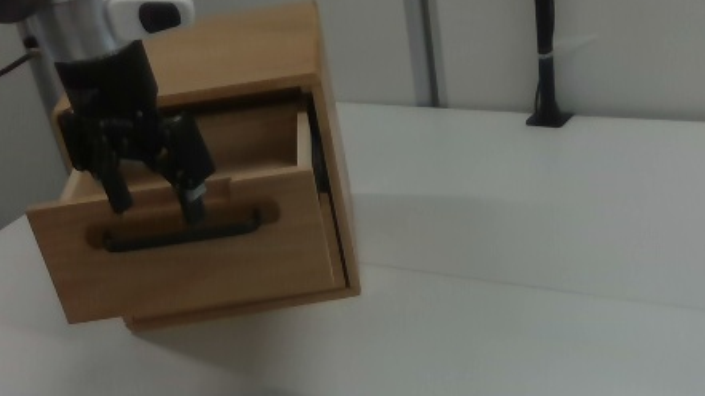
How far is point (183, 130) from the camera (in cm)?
82.8
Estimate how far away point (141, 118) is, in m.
0.83
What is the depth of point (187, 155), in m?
0.83
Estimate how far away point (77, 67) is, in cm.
80.6
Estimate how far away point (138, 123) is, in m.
0.84
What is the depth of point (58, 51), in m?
0.78
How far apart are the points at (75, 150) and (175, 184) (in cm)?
11.4
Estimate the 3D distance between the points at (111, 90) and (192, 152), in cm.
8.3
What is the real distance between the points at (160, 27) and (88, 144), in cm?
16.4
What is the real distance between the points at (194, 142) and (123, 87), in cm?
7.3
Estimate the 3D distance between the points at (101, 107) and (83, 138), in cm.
9.6
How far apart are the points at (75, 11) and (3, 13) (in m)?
0.08
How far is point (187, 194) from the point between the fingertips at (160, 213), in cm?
6.1
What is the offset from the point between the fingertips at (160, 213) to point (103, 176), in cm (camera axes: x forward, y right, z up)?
-1.1, -5.1, 3.3
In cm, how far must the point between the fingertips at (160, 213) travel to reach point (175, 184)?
6.5
